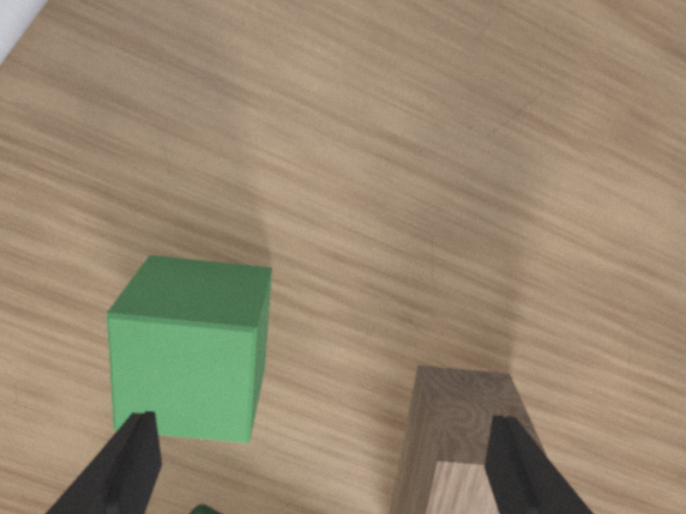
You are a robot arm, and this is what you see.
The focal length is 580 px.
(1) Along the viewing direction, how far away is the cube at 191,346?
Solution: Approximately 0.150 metres
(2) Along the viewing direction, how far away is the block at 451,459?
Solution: Approximately 0.158 metres
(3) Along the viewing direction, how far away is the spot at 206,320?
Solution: Approximately 0.149 metres
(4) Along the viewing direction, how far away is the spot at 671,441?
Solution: Approximately 0.212 metres
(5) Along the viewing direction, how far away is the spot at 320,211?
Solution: Approximately 0.175 metres
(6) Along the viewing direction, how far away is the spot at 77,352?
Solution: Approximately 0.196 metres
